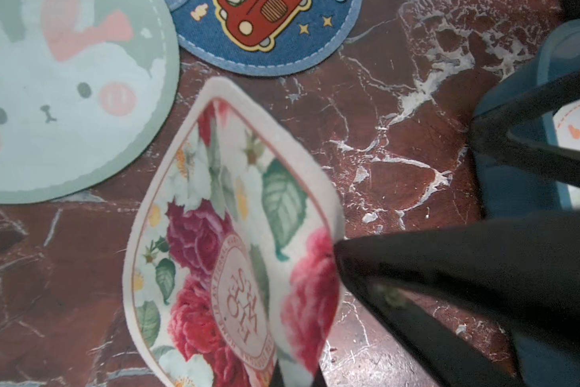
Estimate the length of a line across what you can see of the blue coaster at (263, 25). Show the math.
Actual size ≈ 13.3 cm
Edges: (175, 26), (352, 26)
Apparent size = 352 − 175 = 177 px
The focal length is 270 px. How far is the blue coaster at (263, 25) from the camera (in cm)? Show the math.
Distance from the camera = focal length × actual size / apparent size = 270 × 13.3 / 177 = 20.3 cm
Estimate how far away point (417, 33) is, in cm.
23.2
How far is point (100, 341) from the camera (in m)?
0.159
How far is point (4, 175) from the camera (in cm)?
15.2
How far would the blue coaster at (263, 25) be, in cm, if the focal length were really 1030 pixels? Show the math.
Distance from the camera = focal length × actual size / apparent size = 1030 × 13.3 / 177 = 77.4 cm
